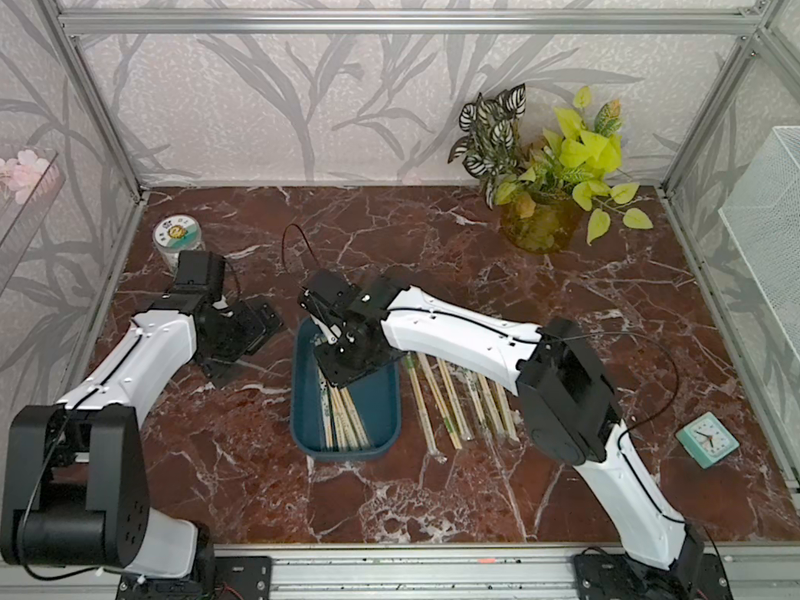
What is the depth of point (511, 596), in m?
0.747
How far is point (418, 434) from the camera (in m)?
0.893
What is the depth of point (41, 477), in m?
0.436
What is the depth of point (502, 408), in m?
0.909
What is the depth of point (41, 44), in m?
0.945
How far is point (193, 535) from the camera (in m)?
0.652
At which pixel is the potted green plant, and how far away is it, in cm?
(538, 186), 98.1 cm
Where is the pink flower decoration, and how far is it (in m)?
(26, 174), 0.772 m
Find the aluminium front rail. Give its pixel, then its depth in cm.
(776, 587), 76.4 cm
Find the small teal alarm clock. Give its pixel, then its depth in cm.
(705, 437), 86.0 cm
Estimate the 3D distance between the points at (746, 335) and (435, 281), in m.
0.578
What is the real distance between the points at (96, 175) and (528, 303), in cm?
88.0
